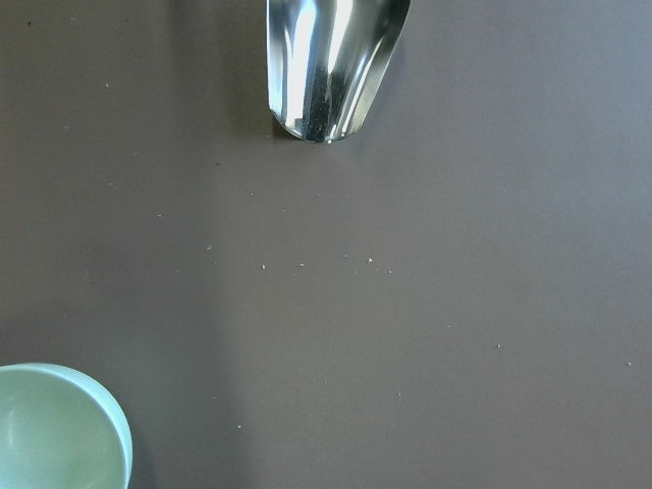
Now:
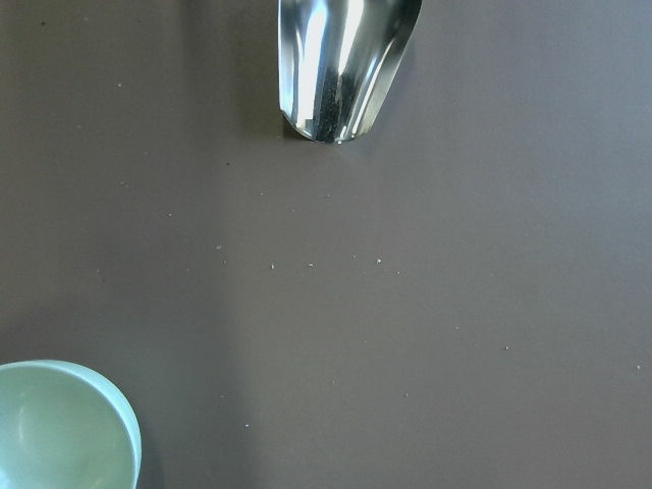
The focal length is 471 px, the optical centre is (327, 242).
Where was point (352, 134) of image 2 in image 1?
[343, 133]
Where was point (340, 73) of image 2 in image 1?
[330, 72]
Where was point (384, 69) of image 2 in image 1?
[374, 68]
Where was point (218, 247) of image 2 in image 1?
[208, 247]
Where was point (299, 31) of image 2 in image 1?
[287, 29]
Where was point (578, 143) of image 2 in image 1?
[568, 140]
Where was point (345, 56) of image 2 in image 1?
[335, 54]
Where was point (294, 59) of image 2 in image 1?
[283, 58]
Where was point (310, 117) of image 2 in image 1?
[299, 116]
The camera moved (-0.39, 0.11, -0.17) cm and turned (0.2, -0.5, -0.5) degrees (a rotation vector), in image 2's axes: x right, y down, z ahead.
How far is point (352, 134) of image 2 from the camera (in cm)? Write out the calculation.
In image 1: (343, 133)
Lens distortion: small
With the camera's turn undone = (343, 133) rotated by (-0.2, 0.5, 0.5) degrees = (348, 135)
Parallax in x = 348 - 352 = -4 px, too small to triangulate
Estimated depth ~ 34.2 cm
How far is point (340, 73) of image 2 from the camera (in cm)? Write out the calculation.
In image 1: (330, 72)
Lens distortion: small
With the camera's turn undone = (330, 72) rotated by (-0.2, 0.5, 0.5) degrees = (336, 74)
Parallax in x = 336 - 340 = -4 px, too small to triangulate
Estimated depth ~ 33.7 cm
